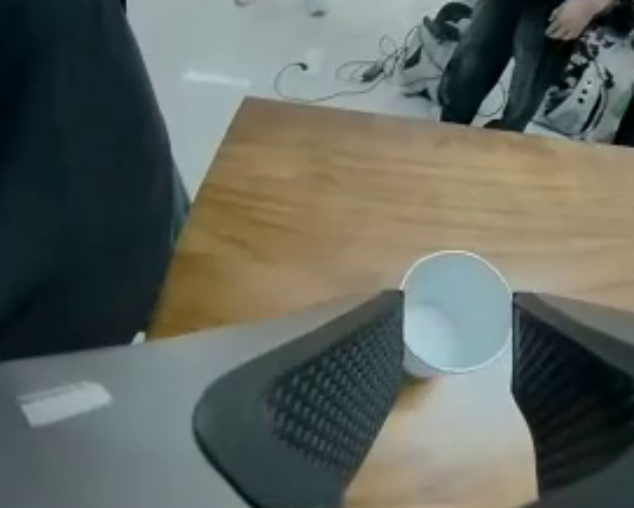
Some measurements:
Determine the additional camera distance of point (202,106) over point (483,207). Roughly is fine.

1080 millimeters

From this vantage point, how far off is point (522,263)? Roughly is fine.

324 millimeters

Point (171,50) — depth? Roughly is fine.

1603 millimeters

Find the distance between point (448,141) and the camera. Roughly is fine.

395 millimeters

how about point (529,66), is it farther than 1100 millimeters from the camera

no

If I'm looking through this camera, how far away is point (508,211)? Roughly is fine.

349 millimeters

Based on this photo, what's the distance between point (508,211) and point (202,106)? Roughly is fine.

1399 millimeters

how far is it point (529,66) to point (171,50)
Roughly is fine.

1651 millimeters

